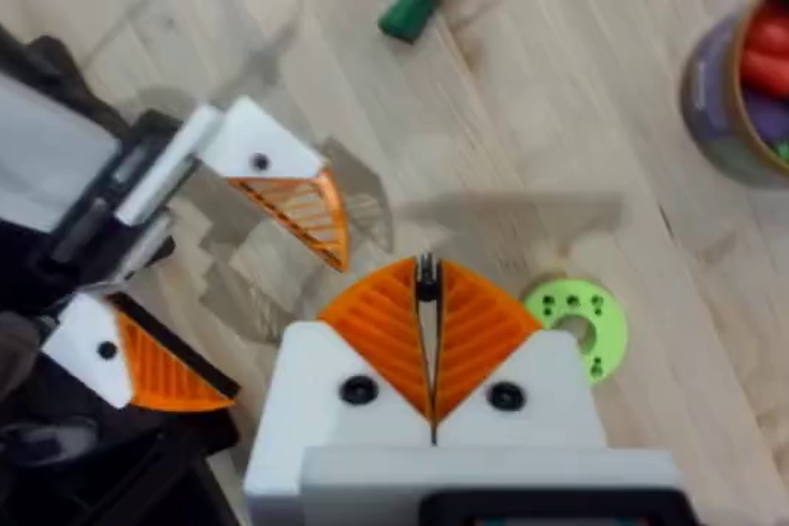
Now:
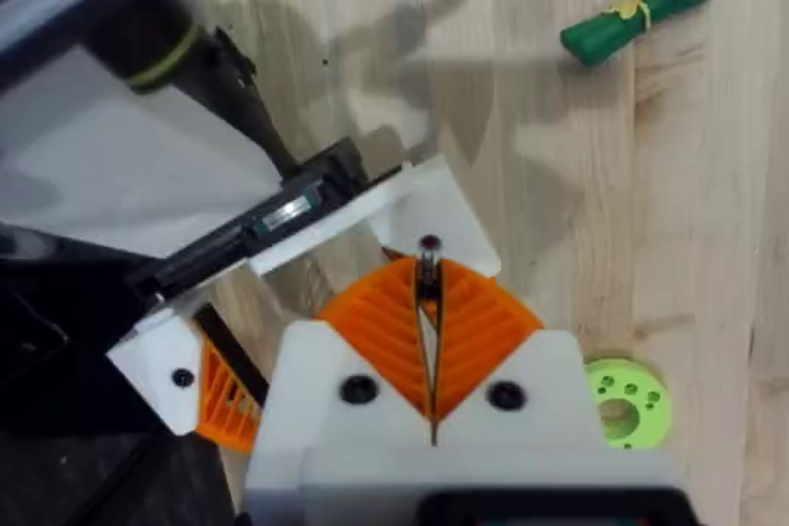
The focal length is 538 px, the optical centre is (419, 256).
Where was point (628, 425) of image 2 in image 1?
[591, 340]
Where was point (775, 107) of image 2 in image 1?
[577, 15]
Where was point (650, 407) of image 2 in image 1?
[599, 313]
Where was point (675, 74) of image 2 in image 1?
[483, 20]
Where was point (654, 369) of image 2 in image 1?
[591, 278]
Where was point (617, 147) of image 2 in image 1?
[465, 95]
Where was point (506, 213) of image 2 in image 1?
[397, 185]
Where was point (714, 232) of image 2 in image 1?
[581, 134]
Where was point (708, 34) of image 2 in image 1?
out of view
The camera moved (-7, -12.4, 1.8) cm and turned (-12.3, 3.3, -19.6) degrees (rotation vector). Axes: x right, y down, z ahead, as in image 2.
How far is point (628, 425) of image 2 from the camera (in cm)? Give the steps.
Same point in image 1: (591, 340)
Lens distortion: small
Without the rotation = (591, 340) rotated by (12.3, -3.3, 19.6) degrees = (537, 271)
Shift in y = 271 - 425 = -154 px
Pixels from centre = 271 - 256 = 15 px
Depth = (focal length * move down - pixels from centre * move ahead) / shift = (538 * (-12.4) - 15 * 1.8) / (-154) = (-6671.2 - 27) / (-154) = -6698.2 / (-154) = 43.5 cm
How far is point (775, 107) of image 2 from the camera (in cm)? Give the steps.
Same point in image 1: (577, 15)
Lens distortion: small
Without the rotation = (577, 15) rotated by (12.3, -3.3, 19.6) degrees = (659, -59)
Shift in y = -59 - 107 = -166 px
Pixels from centre = -59 - 256 = -315 px
Depth = (focal length * move down - pixels from centre * move ahead) / shift = (538 * (-12.4) - (-315) * 1.8) / (-166) = (-6671.2 - (-567)) / (-166) = -6104.2 / (-166) = 36.8 cm
